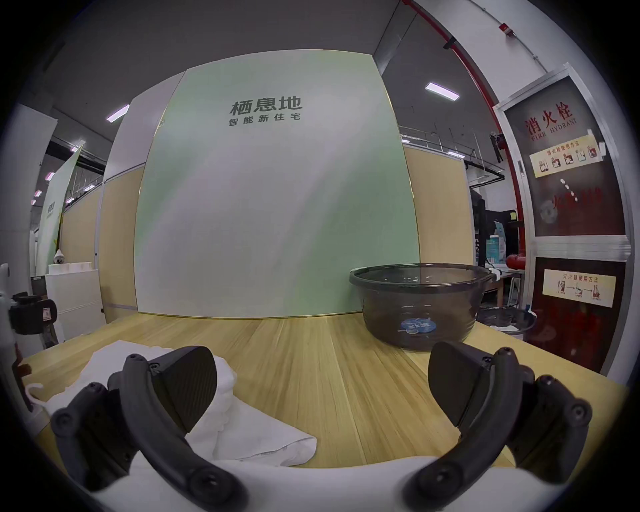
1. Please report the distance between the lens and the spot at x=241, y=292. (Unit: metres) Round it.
0.58 metres
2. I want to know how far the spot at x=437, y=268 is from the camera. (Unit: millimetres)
558 millimetres
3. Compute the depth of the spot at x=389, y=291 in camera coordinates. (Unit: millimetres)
327 millimetres
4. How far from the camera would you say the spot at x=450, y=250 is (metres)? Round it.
0.71 metres
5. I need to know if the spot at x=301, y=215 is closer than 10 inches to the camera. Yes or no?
No
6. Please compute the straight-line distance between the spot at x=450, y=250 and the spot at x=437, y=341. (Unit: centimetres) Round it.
56 centimetres
